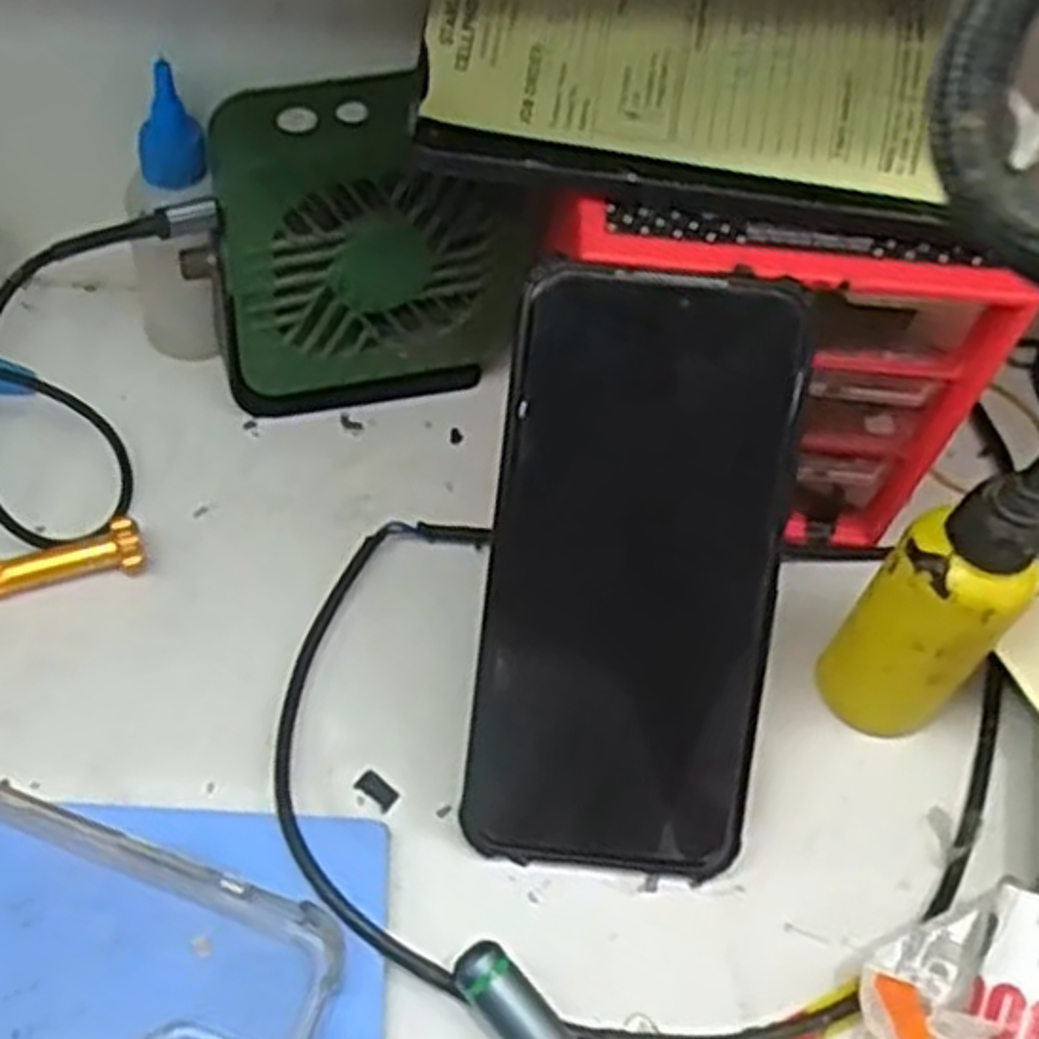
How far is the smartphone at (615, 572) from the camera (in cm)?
33.5
